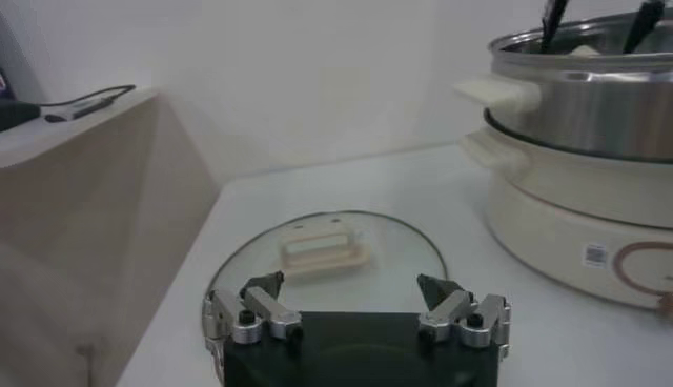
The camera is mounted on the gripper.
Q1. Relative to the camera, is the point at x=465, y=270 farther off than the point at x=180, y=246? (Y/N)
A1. N

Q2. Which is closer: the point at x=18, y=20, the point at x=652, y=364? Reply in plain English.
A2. Measured from the camera, the closer of the point at x=18, y=20 and the point at x=652, y=364 is the point at x=652, y=364.

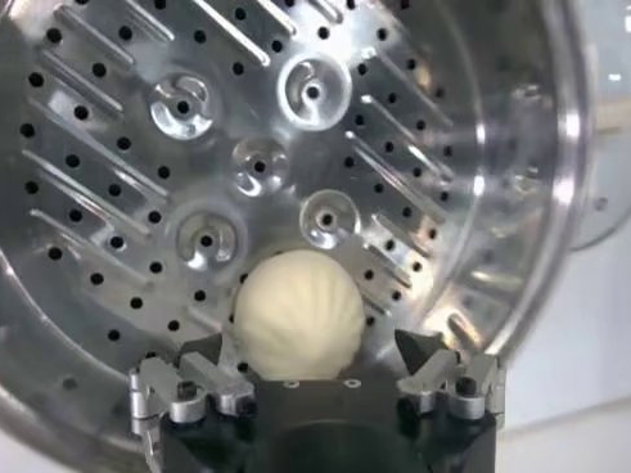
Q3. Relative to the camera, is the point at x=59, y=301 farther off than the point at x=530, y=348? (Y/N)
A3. N

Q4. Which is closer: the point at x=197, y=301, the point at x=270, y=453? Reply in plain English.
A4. Measured from the camera, the closer of the point at x=197, y=301 and the point at x=270, y=453 is the point at x=270, y=453.

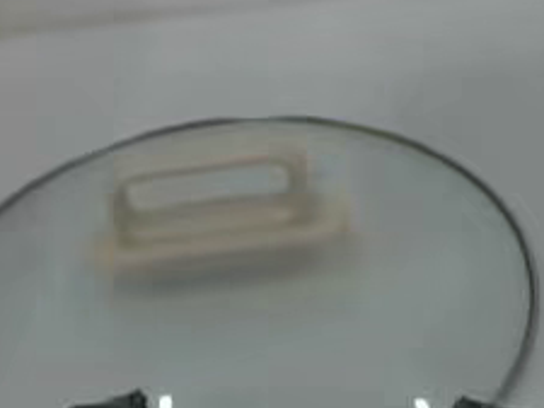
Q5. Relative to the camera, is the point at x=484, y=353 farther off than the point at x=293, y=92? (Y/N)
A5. N

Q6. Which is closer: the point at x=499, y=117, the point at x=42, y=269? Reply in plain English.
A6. Measured from the camera, the closer of the point at x=499, y=117 and the point at x=42, y=269 is the point at x=42, y=269.

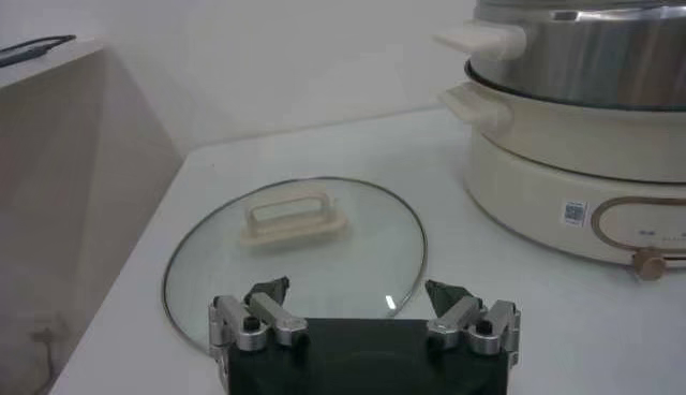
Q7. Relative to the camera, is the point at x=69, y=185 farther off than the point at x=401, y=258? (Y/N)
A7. Y

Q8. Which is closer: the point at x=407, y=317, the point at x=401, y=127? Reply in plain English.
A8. Measured from the camera, the closer of the point at x=407, y=317 and the point at x=401, y=127 is the point at x=407, y=317.

